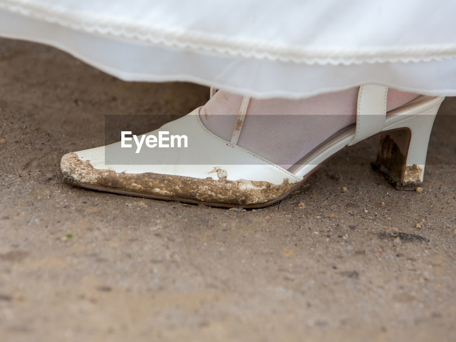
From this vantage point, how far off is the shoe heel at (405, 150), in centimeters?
47.6 centimeters
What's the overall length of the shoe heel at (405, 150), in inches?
2.6 inches
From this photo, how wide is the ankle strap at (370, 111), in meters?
0.019 meters
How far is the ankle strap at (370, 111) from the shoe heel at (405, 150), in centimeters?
6.5 centimeters
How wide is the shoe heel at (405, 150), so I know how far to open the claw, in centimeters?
3.5 centimeters
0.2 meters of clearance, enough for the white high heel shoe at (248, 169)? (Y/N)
Y
